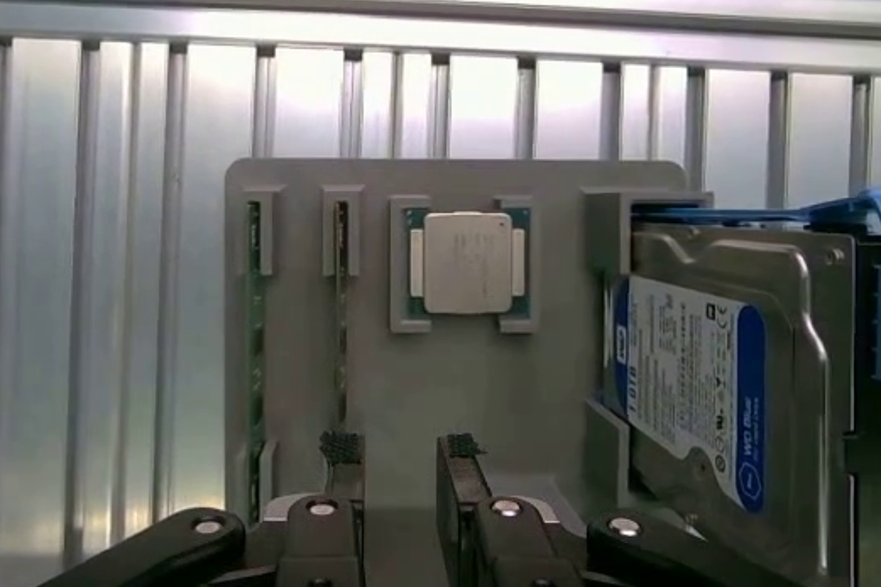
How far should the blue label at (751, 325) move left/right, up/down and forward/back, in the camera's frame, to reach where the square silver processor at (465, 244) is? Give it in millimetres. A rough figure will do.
left 67 mm; up 17 mm; forward 97 mm
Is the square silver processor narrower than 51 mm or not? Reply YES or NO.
YES
